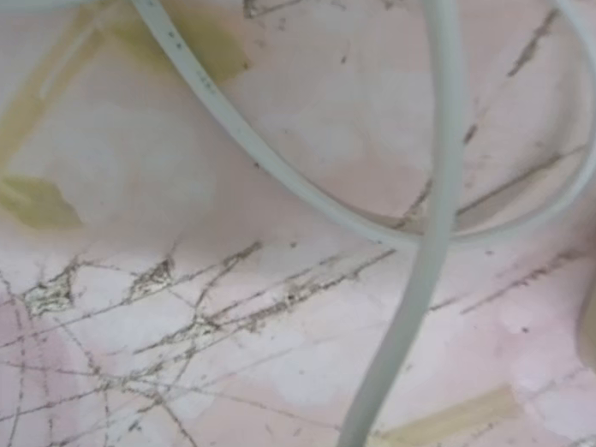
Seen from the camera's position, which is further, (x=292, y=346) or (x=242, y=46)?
(x=292, y=346)

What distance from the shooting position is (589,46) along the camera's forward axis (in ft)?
0.37

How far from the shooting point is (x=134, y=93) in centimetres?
12.7

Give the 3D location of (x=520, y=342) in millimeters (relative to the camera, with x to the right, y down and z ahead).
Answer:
(53, 26, 137)

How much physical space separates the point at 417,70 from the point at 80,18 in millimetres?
72

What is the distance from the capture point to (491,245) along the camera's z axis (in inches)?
5.11

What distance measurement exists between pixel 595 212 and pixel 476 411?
54 millimetres

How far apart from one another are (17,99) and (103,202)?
0.091ft

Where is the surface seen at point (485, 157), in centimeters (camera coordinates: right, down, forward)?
(4.2, -1.4, 12.3)

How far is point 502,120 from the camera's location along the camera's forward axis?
12.0 centimetres

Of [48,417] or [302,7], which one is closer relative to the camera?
[302,7]

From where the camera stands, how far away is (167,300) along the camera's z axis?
14.3 cm

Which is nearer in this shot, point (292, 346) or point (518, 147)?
point (518, 147)

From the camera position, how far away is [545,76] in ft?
0.38

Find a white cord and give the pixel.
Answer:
(435, 90)

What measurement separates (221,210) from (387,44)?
51mm

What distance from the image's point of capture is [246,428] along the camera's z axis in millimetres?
152

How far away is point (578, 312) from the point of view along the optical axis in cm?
13.3
